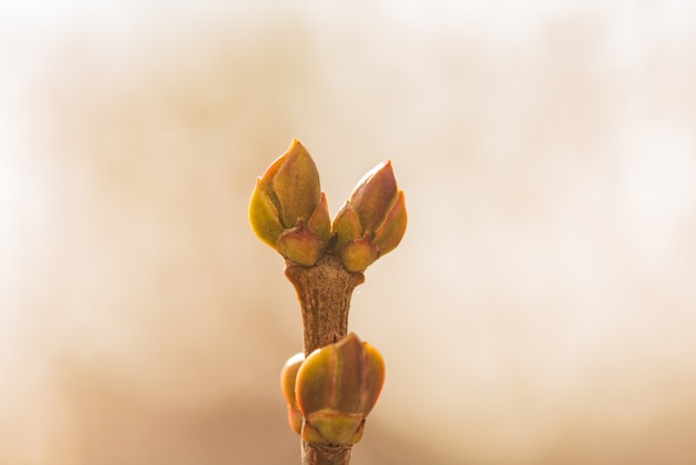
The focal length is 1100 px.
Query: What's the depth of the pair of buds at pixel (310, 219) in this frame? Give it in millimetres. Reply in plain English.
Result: The pair of buds at pixel (310, 219) sits 104 mm from the camera.
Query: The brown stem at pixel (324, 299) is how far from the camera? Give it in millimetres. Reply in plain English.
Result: Seen from the camera, the brown stem at pixel (324, 299) lies at a depth of 104 mm.
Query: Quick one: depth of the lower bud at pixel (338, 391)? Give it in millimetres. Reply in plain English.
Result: The distance between the lens and the lower bud at pixel (338, 391) is 95 mm.
